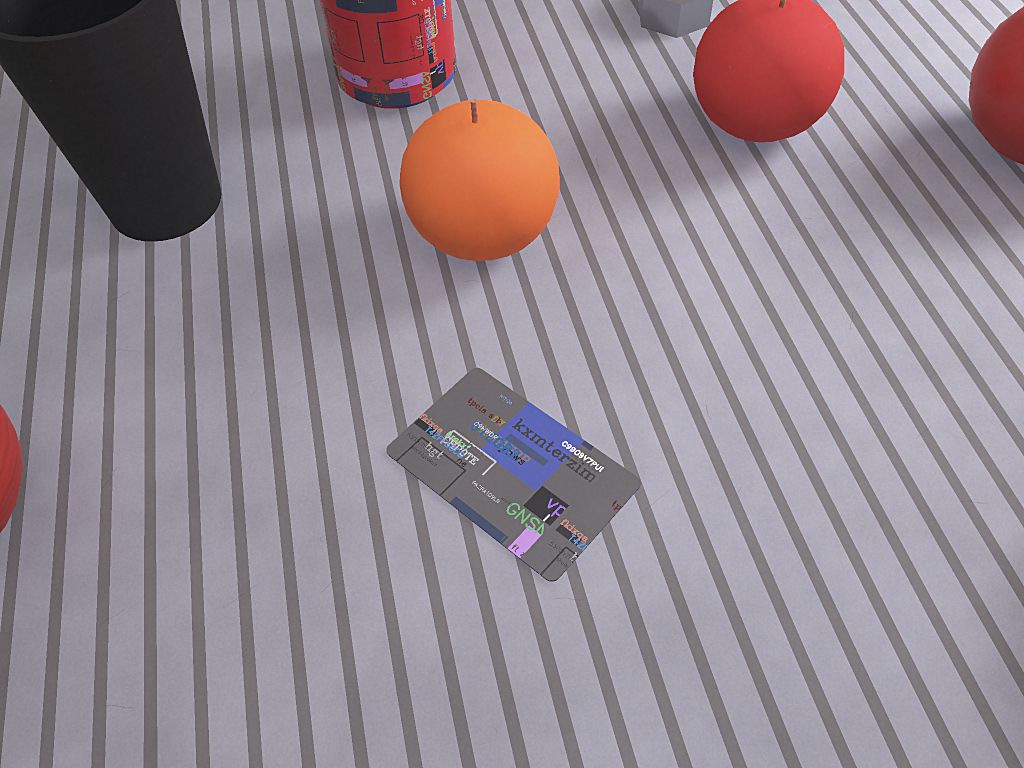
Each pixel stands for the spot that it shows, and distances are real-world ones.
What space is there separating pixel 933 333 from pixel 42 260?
39.8 cm

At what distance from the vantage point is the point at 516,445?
1.161 feet

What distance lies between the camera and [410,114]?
1.563ft

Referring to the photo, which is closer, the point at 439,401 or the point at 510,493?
the point at 510,493

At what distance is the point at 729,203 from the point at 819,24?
8.7cm

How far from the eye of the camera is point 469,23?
0.523 metres

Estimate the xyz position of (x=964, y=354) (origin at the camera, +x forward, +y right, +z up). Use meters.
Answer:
(0.374, 0.186, 0.012)

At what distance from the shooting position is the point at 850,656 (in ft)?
0.992

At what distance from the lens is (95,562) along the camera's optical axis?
331 mm

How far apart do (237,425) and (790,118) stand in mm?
282

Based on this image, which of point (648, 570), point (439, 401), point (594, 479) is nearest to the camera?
point (648, 570)

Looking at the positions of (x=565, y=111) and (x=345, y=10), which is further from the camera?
(x=565, y=111)

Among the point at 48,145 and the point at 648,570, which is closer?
the point at 648,570

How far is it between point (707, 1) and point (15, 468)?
0.412m

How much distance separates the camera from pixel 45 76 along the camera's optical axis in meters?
0.343

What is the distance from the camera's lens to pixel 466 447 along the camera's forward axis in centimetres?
35.4

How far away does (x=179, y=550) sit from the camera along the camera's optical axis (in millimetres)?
333

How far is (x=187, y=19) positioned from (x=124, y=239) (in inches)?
7.11

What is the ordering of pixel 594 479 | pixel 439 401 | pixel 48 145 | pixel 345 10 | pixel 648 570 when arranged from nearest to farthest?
pixel 648 570 → pixel 594 479 → pixel 439 401 → pixel 345 10 → pixel 48 145

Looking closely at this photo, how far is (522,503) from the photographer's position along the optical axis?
339mm

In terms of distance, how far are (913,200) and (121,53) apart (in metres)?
0.349

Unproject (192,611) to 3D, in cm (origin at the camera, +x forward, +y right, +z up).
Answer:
(31.9, -11.2, -8.0)

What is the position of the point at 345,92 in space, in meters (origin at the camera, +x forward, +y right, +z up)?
(0.479, -0.088, 0.153)
